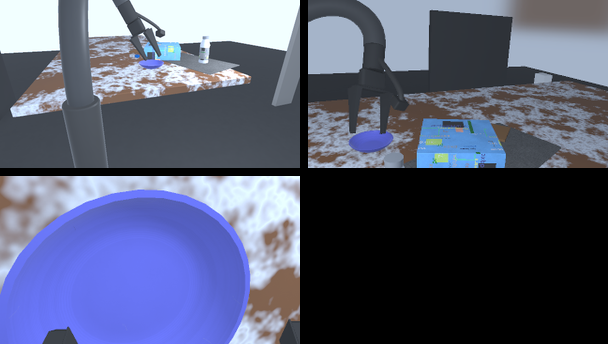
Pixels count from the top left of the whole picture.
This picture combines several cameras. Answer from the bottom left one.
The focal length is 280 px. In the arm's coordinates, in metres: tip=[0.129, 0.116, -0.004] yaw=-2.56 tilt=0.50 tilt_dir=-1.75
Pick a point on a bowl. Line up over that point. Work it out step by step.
Bowl: at (127, 296)
Where the gripper would land: (152, 286)
Gap right in the picture: about -0.014 m
Gap up in the picture: about -0.003 m
Picture right, in the arm's axes = (cos(yaw), sin(yaw)) = (cos(-2.56), sin(-2.56)) = (-0.836, -0.549)
Picture up, in the arm's axes = (-sin(yaw), cos(yaw)) = (0.549, -0.836)
Move = gap right * picture right + gap up * picture up = -0.014 * (-0.836, -0.549) + (-0.003) * (0.549, -0.836) = (0.010, 0.010) m
New position = tip + move = (0.129, 0.116) + (0.010, 0.010) = (0.139, 0.126) m
Distance to move = sqrt(0.010^2 + 0.010^2) = 0.014 m
Lined up to begin with (within 0.02 m)? 0.014 < 0.02, so yes
